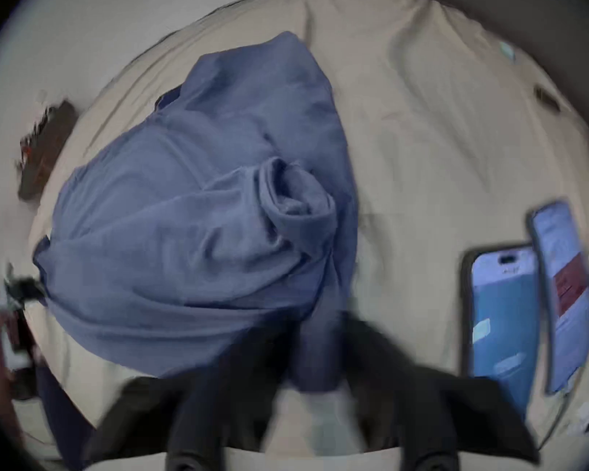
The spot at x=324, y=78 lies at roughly 6 inches from the camera.
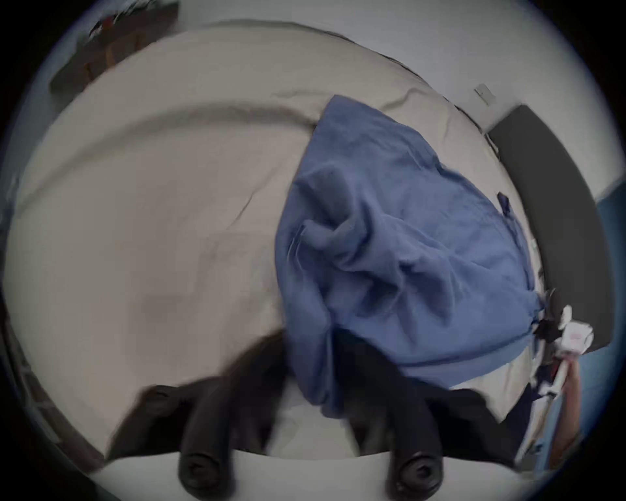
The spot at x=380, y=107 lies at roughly 9 inches from the camera.
